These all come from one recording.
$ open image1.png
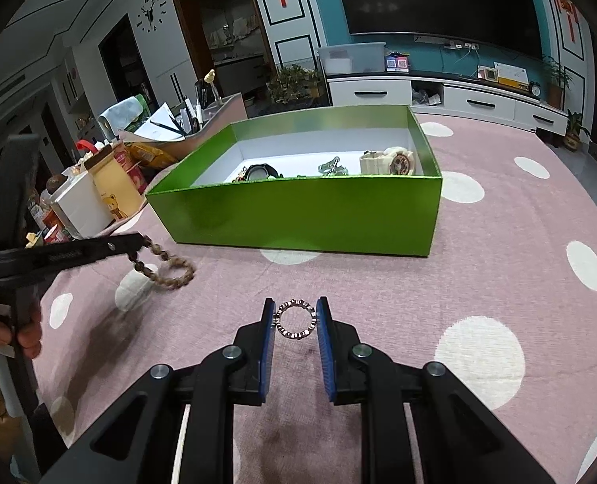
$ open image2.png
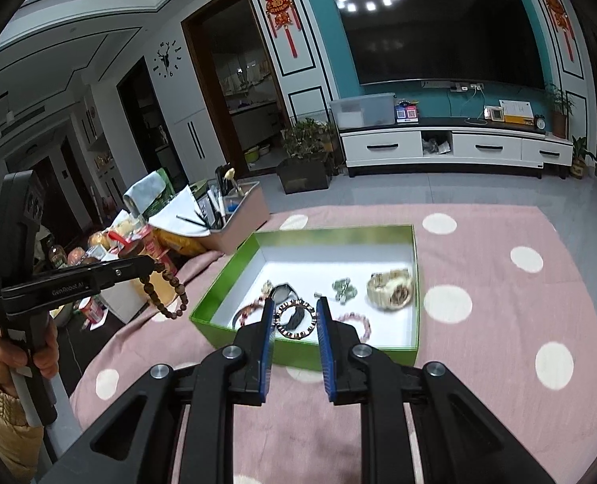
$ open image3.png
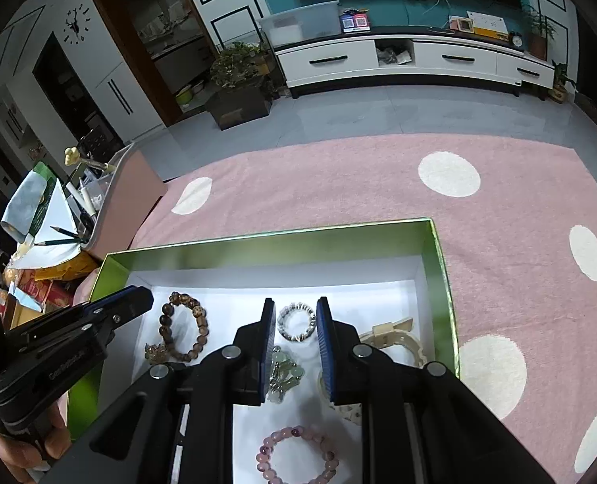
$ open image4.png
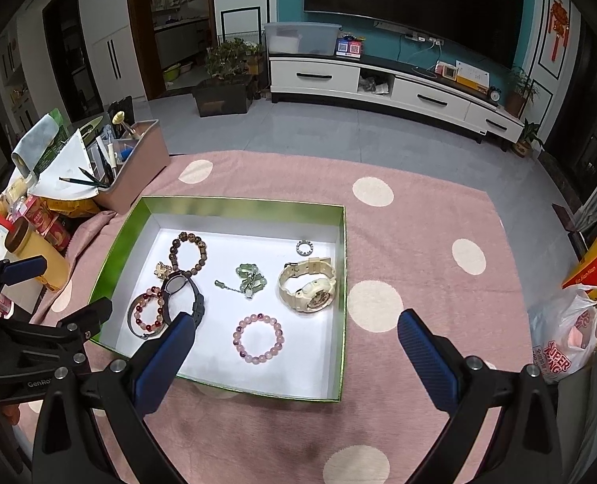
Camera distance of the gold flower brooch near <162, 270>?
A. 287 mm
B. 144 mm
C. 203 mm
A
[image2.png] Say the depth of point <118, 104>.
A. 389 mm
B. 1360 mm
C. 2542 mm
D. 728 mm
C
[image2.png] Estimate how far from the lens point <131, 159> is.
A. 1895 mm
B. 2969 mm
B
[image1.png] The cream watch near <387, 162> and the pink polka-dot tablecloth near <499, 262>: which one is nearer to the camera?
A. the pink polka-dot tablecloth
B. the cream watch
A
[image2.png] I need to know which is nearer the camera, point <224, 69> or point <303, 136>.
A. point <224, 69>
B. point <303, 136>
B
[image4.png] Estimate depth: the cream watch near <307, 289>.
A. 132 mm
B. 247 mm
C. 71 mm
B
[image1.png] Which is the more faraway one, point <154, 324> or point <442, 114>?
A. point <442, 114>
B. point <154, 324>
A
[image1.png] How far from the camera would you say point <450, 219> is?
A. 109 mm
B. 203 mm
B
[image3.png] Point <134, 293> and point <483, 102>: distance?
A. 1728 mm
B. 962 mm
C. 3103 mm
A
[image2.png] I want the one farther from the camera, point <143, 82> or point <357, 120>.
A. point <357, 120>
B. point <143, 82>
B
